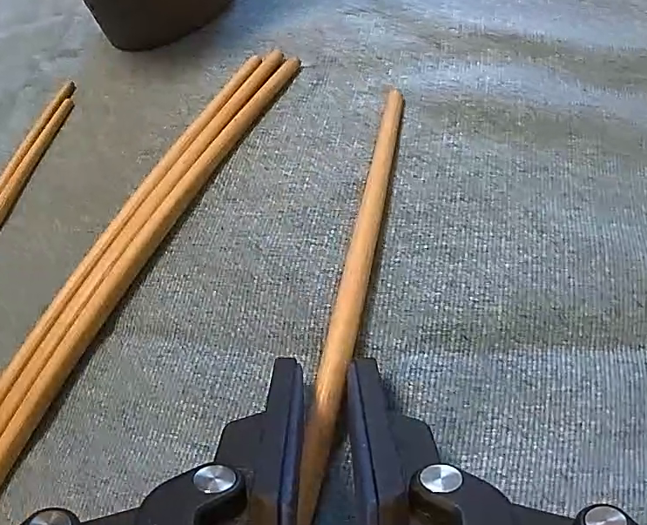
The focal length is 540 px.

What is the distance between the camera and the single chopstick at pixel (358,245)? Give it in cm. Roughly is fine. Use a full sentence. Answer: The camera sees the single chopstick at pixel (358,245) at a depth of 14 cm.
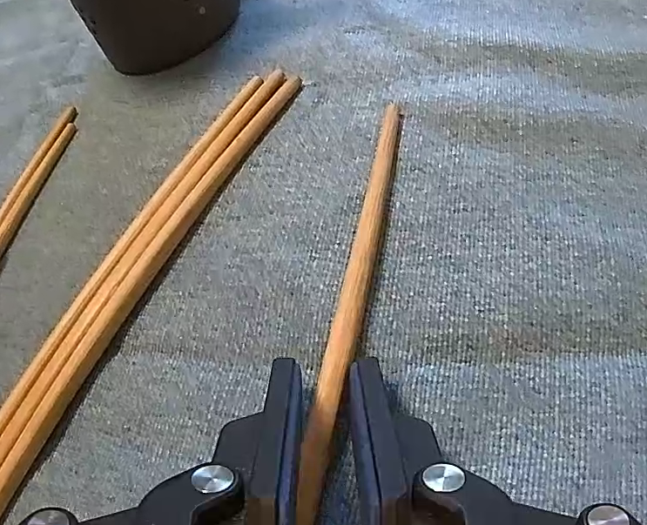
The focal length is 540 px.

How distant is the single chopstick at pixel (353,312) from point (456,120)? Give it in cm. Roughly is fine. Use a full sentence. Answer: Measured in 3D, the distance from point (456,120) to the single chopstick at pixel (353,312) is 7 cm.
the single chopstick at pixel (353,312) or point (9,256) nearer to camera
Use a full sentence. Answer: Looking at the single chopstick at pixel (353,312) and point (9,256), the camera sits closer to the single chopstick at pixel (353,312).
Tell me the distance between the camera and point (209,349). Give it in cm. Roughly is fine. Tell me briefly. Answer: In camera coordinates, point (209,349) has a depth of 14 cm.
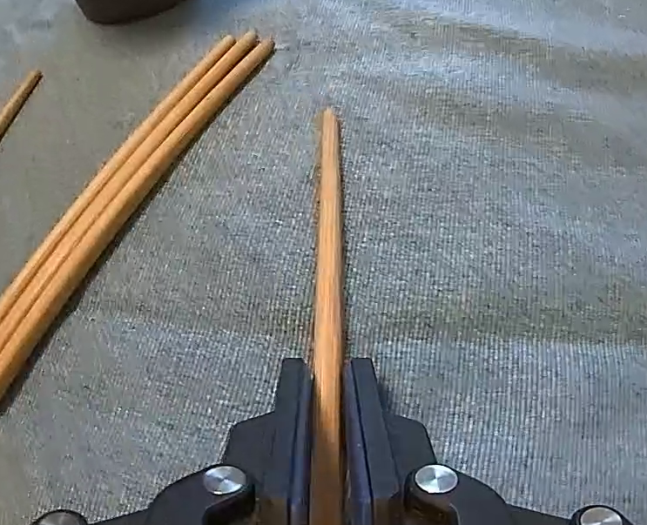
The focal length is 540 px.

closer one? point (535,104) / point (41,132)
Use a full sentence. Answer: Of point (535,104) and point (41,132), the camera is closer to point (535,104).
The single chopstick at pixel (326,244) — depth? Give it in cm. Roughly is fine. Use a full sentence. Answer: The single chopstick at pixel (326,244) lies at roughly 14 cm from the camera.
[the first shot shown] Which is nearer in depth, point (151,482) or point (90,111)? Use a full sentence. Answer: Comparing how far point (151,482) and point (90,111) are from the camera, the nearer is point (151,482).
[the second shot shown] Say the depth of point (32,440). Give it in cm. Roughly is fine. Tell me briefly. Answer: Measured from the camera, point (32,440) is 13 cm away.
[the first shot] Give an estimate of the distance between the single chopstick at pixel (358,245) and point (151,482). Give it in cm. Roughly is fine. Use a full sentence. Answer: A straight line from the single chopstick at pixel (358,245) to point (151,482) would be 8 cm long.
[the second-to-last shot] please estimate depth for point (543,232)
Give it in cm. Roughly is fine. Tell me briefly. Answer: The camera is separated from point (543,232) by 14 cm.
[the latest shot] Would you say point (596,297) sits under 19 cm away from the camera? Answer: yes
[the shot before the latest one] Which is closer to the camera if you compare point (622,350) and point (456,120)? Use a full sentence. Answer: Of the two, point (622,350) and point (456,120), the one nearest the camera is point (622,350).
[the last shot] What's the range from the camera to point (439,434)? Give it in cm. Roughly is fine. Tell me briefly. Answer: Looking through the camera, point (439,434) is about 12 cm away.
